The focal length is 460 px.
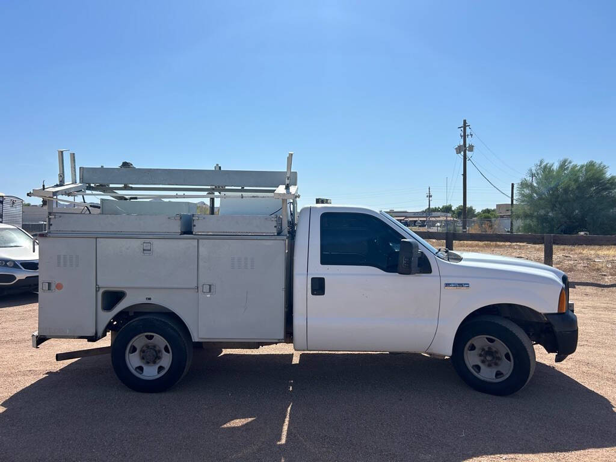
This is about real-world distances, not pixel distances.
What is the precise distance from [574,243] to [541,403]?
9645mm

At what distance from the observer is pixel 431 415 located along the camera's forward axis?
442 centimetres

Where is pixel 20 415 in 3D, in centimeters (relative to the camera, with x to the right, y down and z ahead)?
(-276, 177, 439)

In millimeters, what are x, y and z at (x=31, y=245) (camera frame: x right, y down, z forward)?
(-7162, 366, 11859)

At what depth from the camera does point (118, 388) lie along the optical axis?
5.13m

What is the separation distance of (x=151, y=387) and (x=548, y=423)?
157 inches

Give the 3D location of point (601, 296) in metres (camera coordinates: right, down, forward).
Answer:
(6.72, 1.51, 10.46)

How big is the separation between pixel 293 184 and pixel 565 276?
3.40 m

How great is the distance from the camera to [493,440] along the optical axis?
395 centimetres

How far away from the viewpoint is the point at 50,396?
4859 mm

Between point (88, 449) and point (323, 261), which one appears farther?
point (323, 261)

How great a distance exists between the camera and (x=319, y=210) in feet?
16.9

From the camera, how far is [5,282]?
10016mm

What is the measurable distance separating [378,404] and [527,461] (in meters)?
1.48

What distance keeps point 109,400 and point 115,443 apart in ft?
3.31

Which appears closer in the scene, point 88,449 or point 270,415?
point 88,449

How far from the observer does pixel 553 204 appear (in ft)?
102

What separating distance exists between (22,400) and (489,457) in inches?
179

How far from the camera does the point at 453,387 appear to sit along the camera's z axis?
16.9 feet

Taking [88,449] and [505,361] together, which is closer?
[88,449]

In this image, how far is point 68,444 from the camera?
3.83m
